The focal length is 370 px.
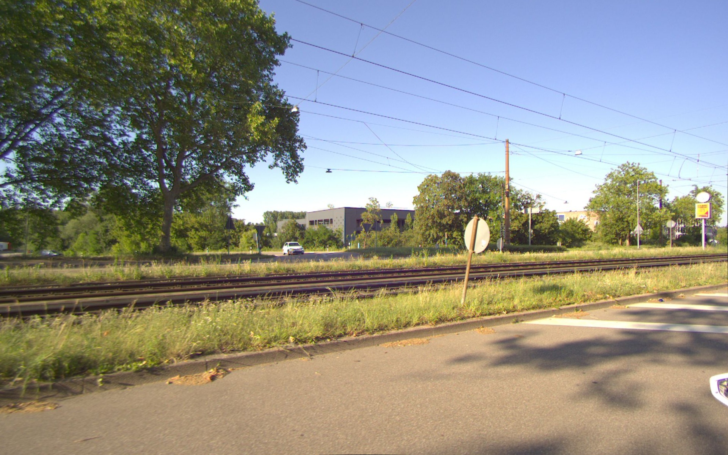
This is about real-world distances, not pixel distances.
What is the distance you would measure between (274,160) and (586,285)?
26.9 metres

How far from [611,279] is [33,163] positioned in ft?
109

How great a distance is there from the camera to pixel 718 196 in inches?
2826

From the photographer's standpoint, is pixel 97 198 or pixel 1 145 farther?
pixel 97 198

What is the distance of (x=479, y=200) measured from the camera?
61224mm

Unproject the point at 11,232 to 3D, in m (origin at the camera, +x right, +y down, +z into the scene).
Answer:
(-24.86, 0.15, 26.10)

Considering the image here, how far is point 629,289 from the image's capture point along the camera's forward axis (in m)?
8.75

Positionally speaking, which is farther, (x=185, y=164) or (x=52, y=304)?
(x=185, y=164)

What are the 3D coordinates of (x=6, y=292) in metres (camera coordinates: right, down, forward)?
(-8.19, 1.36, 8.49)

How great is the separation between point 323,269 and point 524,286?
290 inches

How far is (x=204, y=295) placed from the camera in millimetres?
7820

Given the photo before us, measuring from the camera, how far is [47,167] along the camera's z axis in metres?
23.8

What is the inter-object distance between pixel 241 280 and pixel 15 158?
74.4ft

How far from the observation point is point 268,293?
339 inches

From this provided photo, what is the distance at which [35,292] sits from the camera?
8694mm

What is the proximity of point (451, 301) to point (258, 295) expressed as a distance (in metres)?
4.38

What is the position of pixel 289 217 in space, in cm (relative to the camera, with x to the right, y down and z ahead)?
(-1609, -257, 7753)

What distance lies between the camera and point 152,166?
2648 cm

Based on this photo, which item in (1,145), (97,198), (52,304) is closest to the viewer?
(52,304)

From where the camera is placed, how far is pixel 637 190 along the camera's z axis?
65636mm

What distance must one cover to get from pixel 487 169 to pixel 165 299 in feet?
193

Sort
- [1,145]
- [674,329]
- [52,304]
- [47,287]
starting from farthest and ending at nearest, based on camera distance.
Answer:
1. [1,145]
2. [47,287]
3. [52,304]
4. [674,329]

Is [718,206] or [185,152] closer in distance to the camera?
[185,152]
